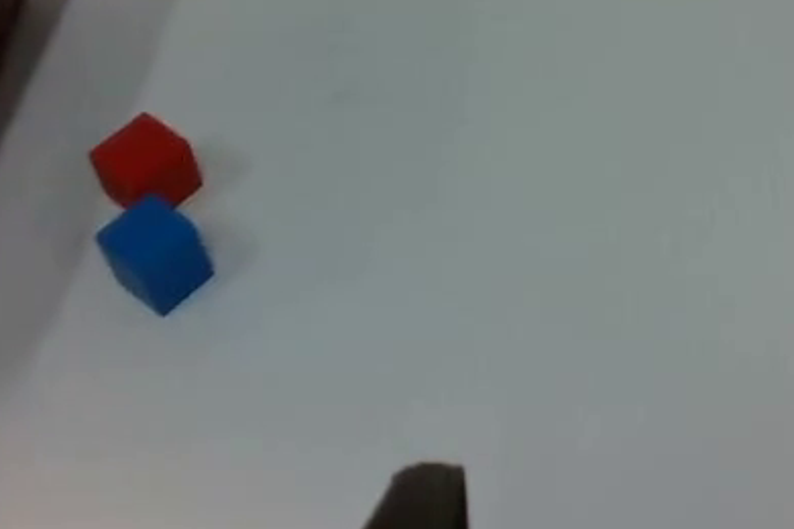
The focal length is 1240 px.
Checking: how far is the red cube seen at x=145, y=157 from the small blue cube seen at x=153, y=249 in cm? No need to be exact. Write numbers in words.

Five centimetres

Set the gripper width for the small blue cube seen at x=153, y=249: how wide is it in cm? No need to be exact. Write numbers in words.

Four centimetres

